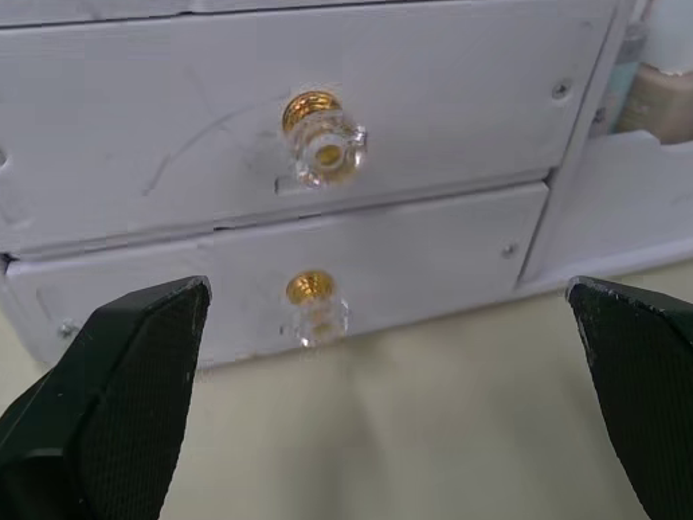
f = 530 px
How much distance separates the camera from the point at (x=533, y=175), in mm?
159 mm.
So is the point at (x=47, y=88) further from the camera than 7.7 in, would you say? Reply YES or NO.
NO.
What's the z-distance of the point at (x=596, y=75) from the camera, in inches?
5.5 in.
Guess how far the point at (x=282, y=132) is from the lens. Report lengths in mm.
127 mm.
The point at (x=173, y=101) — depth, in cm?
11.6 cm.
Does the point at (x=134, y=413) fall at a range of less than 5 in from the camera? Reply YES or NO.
YES.
